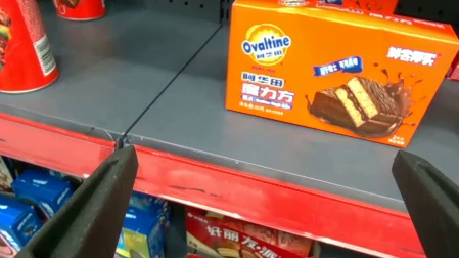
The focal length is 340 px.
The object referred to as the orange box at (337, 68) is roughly 17.7 cm long.
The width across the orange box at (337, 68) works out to 10.8 cm.
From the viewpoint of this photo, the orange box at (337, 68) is 28.5 cm away.
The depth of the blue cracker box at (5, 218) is 55.6 cm.
